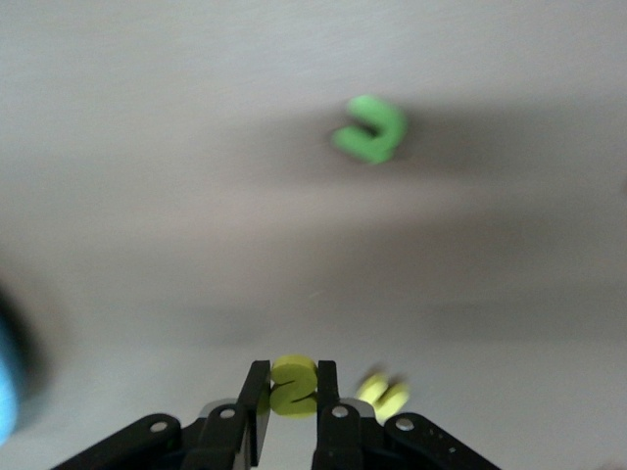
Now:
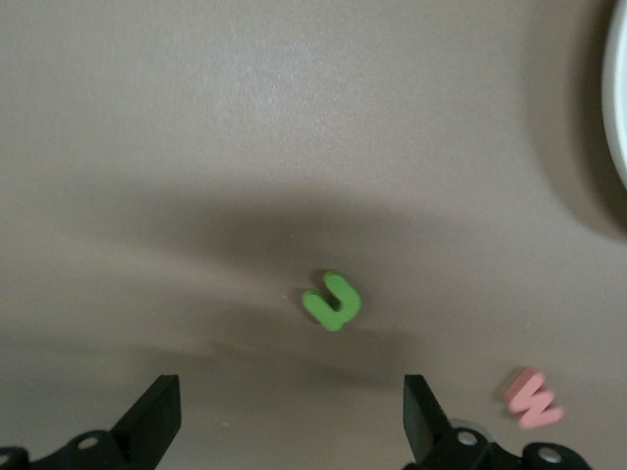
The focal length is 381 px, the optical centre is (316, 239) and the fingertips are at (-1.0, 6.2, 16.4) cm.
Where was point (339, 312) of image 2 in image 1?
[382, 138]
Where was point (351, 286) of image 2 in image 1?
[387, 102]
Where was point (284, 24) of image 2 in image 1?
out of view
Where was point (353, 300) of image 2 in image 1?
[394, 117]
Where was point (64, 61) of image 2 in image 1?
out of view
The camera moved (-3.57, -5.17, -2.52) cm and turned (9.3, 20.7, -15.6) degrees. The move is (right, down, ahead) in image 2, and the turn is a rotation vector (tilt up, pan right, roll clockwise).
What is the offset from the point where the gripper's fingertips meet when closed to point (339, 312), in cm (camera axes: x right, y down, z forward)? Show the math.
Same point in image 1: (382, 138)
Lens distortion: small
Corrected for the turn = (382, 138) rotated by (-9.3, -20.7, 15.6) degrees = (260, 204)
Parallax in y = 204 − 312 = -108 px
Pixels from centre = 204 − 239 = -35 px
Depth = (focal length × move down − pixels from centre × move ahead) / parallax = (381 × (-5.17) − (-35) × (-2.52)) / (-108) = (-1969.77 − 88.2) / (-108) = -2057.97 / (-108) = 19.1 cm
Right of the camera = (x − centre x) × depth / focal length = (339 − 316) × 19.1 / 381 = 1.2 cm
Down from the camera = (y − centre y) × depth / focal length = (312 − 239) × 19.1 / 381 = 3.7 cm
From the fingertips = (right, down, depth) − fingertips = (1.2, 3.7, 19.1) − (-1.0, 6.2, 16.4) = (2.2, -2.5, 2.7) cm
Between the fingers? no
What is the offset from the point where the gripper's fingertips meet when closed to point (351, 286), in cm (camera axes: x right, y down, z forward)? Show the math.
Same point in image 1: (387, 102)
Lens distortion: small
Corrected for the turn = (387, 102) rotated by (-9.3, -20.7, 15.6) degrees = (274, 174)
Parallax in y = 174 − 286 = -112 px
Pixels from centre = 174 − 239 = -65 px
Depth = (focal length × move down − pixels from centre × move ahead) / parallax = (381 × (-5.17) − (-65) × (-2.52)) / (-112) = (-1969.77 − 163.8) / (-112) = -2133.57 / (-112) = 19.0 cm
Right of the camera = (x − centre x) × depth / focal length = (351 − 316) × 19.0 / 381 = 1.7 cm
Down from the camera = (y − centre y) × depth / focal length = (286 − 239) × 19.0 / 381 = 2.3 cm
From the fingertips = (right, down, depth) − fingertips = (1.7, 2.3, 19.0) − (-1.0, 6.2, 16.4) = (2.7, -3.9, 2.6) cm
Between the fingers? no
